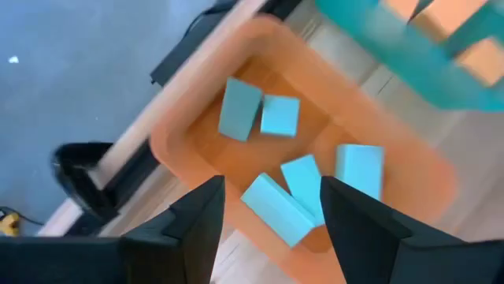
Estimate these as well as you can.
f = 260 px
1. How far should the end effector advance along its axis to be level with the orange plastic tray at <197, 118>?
0.13 metres
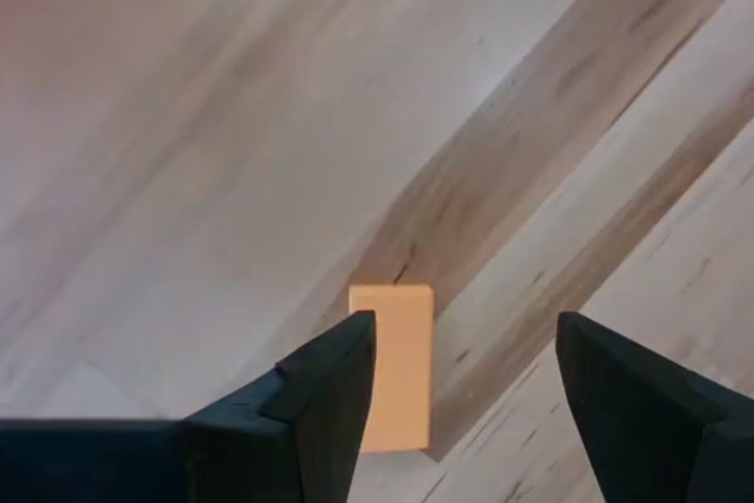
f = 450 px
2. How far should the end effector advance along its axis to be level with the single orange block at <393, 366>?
0.04 metres
